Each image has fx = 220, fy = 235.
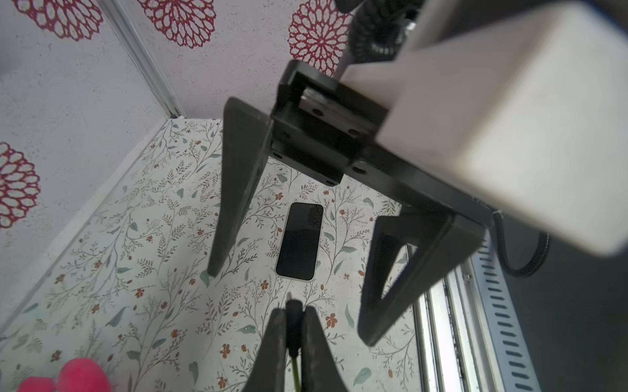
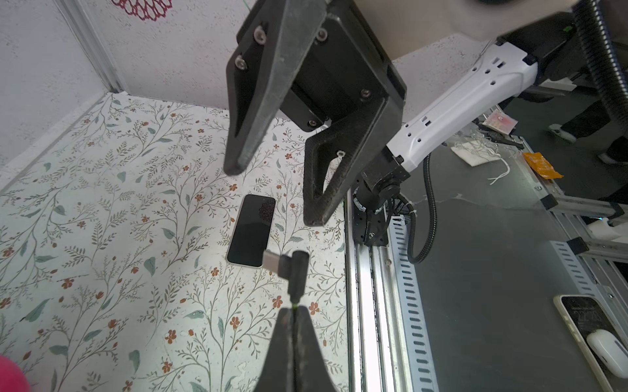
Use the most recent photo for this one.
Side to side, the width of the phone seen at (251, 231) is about 6.9 centimetres.
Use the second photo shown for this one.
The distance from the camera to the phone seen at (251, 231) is 43.8 centimetres.
